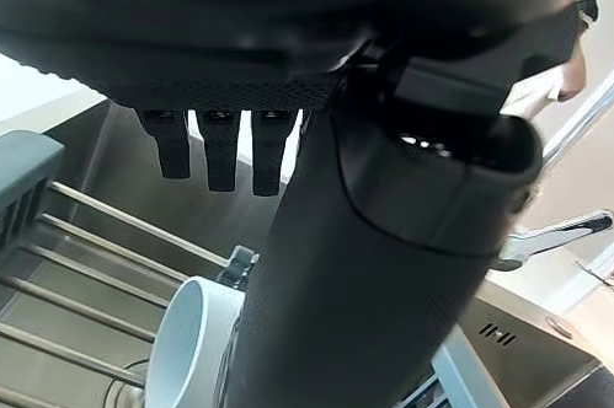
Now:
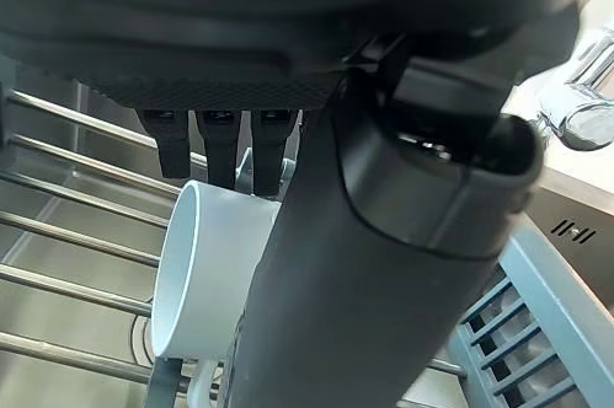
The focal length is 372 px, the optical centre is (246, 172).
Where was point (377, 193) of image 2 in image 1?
on the gripper
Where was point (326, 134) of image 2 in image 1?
on the gripper
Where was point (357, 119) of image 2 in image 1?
on the gripper
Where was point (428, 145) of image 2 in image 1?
on the gripper
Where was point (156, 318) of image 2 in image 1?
[151, 391]
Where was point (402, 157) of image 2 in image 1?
on the gripper
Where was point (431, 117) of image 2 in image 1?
on the gripper
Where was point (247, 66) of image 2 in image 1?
on the gripper
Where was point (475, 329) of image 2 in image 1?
out of view
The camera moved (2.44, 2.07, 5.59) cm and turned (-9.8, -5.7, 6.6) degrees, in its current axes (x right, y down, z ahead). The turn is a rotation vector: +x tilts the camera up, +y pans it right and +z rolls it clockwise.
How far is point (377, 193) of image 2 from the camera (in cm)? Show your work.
In image 1: it moves with the camera, so can't triangulate
Estimated depth ≈ 6.6 cm
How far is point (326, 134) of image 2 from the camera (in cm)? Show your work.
In image 1: it moves with the camera, so can't triangulate
Estimated depth ≈ 7.5 cm
